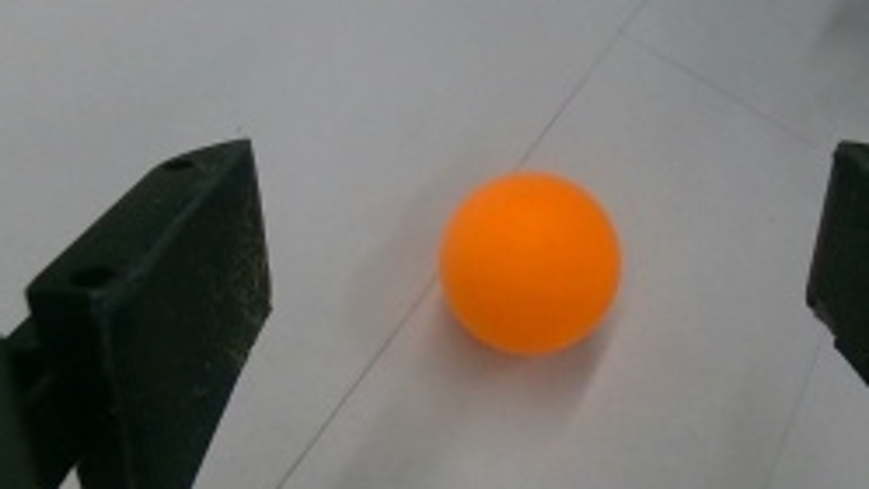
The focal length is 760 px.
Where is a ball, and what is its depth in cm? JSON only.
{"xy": [532, 263], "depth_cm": 15.2}
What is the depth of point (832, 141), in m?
0.234
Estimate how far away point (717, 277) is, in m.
0.202
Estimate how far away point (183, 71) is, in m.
0.202
